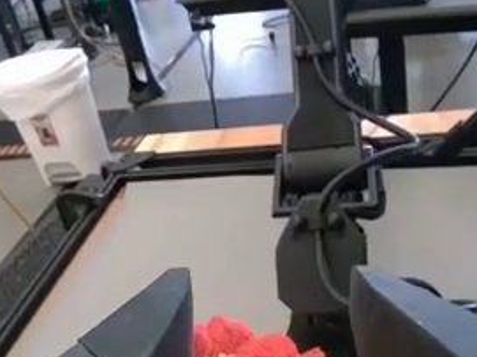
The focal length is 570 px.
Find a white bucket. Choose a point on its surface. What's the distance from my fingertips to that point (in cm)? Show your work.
Where the fingertips would meet: at (267, 299), depth ≈ 11.0 cm
White bucket: at (51, 115), depth ≈ 268.8 cm
Ahead = object depth - fingertip depth = 268.8 - 11.0 = 257.8 cm
Right of the fingertips ≈ -77.5 cm
Down from the fingertips ≈ -41.7 cm
Straight-line distance = √(ahead² + right² + down²) = √(257.8² + (-77.5)² + (-41.7)²) = 272.4 cm
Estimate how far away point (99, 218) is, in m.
0.873
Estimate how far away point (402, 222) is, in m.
0.711
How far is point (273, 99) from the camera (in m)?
3.207
